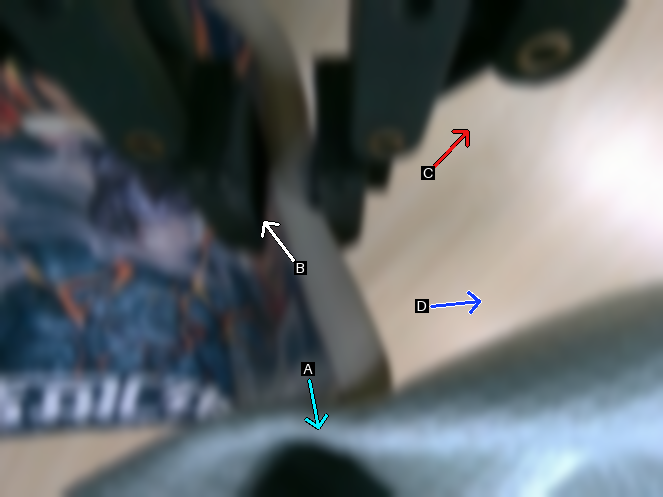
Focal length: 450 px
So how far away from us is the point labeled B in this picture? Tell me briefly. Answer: Maybe 0.098 m.
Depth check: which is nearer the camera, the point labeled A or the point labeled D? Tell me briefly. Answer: The closer one is the point labeled A.
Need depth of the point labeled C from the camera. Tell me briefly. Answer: Maybe 0.193 m.
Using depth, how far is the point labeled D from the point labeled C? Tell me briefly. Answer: Around 0.131 m, point to point.
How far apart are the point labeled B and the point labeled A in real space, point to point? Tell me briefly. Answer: My estimate is 0.046 m.
